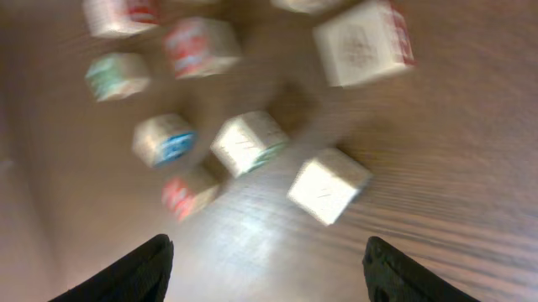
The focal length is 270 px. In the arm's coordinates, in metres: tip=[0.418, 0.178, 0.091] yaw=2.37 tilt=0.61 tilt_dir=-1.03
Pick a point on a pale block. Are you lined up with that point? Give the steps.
Pale block: pixel (331, 179)
Going straight down, the gripper lands at: (337, 184)
Offset right in the picture: about -0.004 m
Offset up in the picture: about 0.002 m
Picture right, in the arm's axes = (cos(yaw), sin(yaw)) = (cos(2.37), sin(2.37)) = (-0.717, 0.697)
Picture up, in the arm's axes = (-sin(yaw), cos(yaw)) = (-0.697, -0.717)
Move = offset right * picture right + offset up * picture up = -0.004 * (-0.717, 0.697) + 0.002 * (-0.697, -0.717) = (0.001, -0.004) m
New position = tip + move = (0.418, 0.178) + (0.001, -0.004) = (0.419, 0.174) m
Distance to move = sqrt(0.001^2 + (-0.004)^2) = 0.004 m
Lined up (within 0.02 m)? 0.004 < 0.02, so yes
